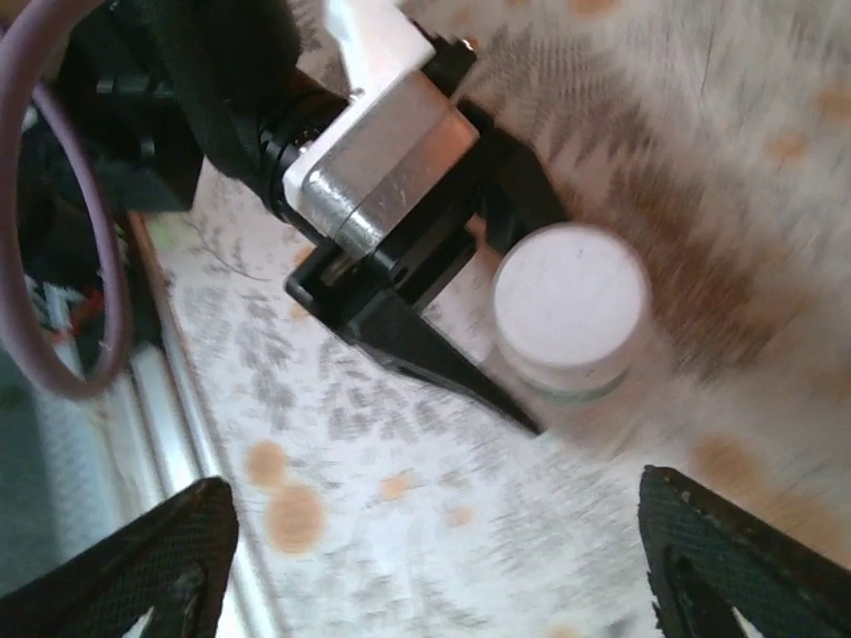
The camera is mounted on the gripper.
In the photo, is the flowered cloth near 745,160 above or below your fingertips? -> above
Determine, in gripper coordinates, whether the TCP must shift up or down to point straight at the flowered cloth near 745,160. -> up
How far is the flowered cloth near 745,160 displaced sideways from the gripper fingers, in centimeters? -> right: 18.4 cm
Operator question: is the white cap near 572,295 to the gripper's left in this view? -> no
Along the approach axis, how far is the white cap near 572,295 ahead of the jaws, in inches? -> ~1.7 in
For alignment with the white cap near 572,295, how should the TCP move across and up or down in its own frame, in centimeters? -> right: 3.2 cm, up: 2.2 cm
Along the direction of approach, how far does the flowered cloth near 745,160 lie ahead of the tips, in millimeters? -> ~242 mm
